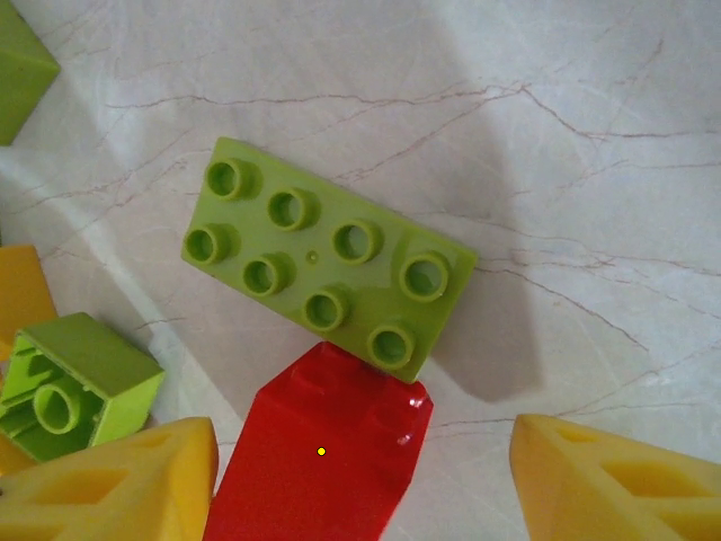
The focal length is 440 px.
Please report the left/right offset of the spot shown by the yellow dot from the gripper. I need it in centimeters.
0.8 left
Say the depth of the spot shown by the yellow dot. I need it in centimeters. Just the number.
8.0
